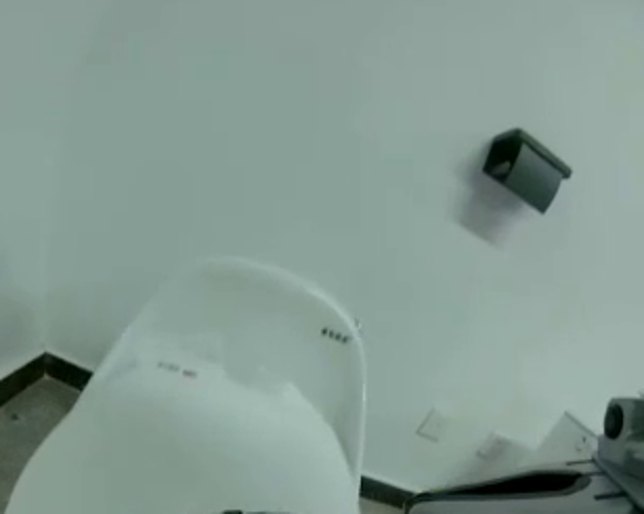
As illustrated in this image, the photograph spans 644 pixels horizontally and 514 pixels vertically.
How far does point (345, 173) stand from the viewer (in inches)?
31.34

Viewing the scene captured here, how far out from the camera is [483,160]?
32.28 inches

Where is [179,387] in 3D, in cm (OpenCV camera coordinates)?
(-18.7, 16.7, 36.4)

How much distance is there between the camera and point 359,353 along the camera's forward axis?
1.685 ft

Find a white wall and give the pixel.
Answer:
(206, 63)

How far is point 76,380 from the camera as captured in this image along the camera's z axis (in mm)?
759

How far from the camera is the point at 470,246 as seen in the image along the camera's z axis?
32.99 inches

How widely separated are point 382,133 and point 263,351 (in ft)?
1.935

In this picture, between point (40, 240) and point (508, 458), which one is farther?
point (508, 458)

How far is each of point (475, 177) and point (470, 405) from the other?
2.099 ft

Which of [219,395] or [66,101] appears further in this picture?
[66,101]

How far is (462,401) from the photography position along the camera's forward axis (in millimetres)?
881

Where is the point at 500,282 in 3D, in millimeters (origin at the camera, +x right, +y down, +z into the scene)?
(483, 46, 854)

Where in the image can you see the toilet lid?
(179, 462)

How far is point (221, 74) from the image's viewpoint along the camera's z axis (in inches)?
29.51

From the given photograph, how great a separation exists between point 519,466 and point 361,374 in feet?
3.123

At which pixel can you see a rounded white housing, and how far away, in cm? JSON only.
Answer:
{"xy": [256, 324], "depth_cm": 50.4}

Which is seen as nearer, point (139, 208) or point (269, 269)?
point (269, 269)

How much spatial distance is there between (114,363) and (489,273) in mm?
889

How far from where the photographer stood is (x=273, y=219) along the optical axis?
2.596ft
